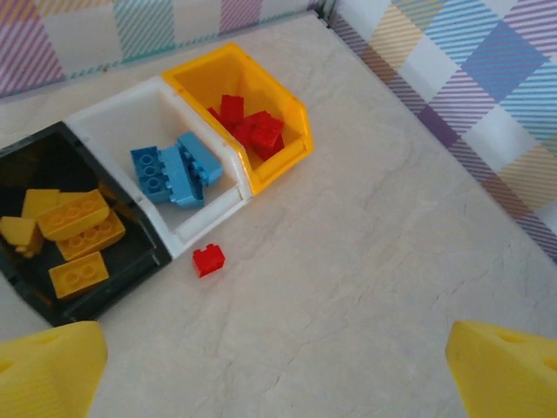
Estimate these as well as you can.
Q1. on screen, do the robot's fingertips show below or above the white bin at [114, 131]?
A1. Below.

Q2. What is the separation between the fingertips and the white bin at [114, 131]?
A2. Approximately 38.3 centimetres.

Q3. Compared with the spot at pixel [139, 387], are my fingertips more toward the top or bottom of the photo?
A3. Top.

